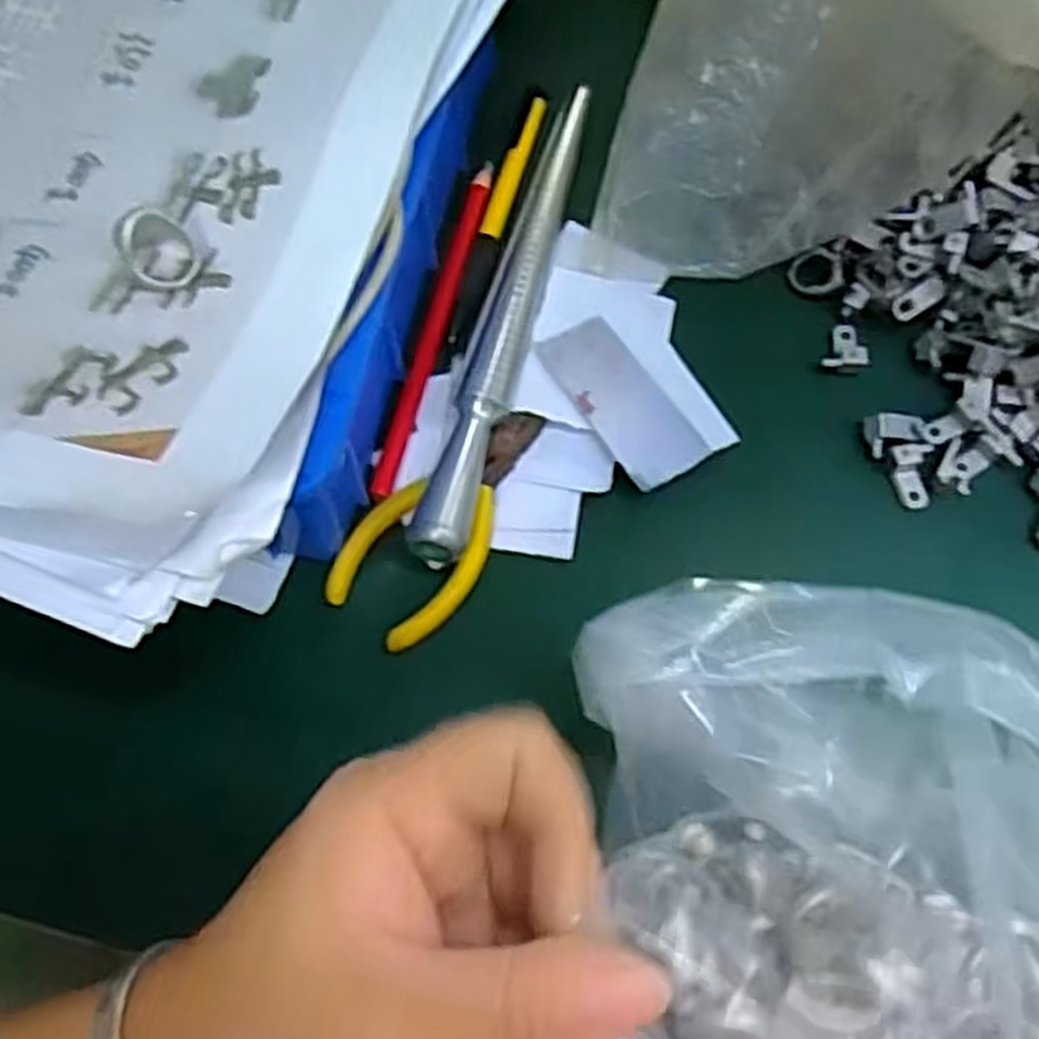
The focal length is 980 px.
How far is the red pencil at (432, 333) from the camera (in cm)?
39.8
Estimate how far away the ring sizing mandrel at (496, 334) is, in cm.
39.1
